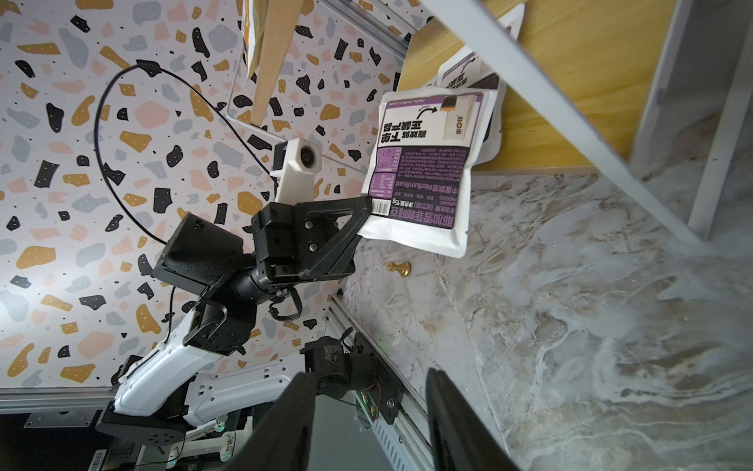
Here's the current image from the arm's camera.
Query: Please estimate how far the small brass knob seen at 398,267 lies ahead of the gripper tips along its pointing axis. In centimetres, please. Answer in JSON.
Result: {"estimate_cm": 37.5}
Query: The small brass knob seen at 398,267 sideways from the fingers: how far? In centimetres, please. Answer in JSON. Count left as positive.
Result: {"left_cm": -5.0}
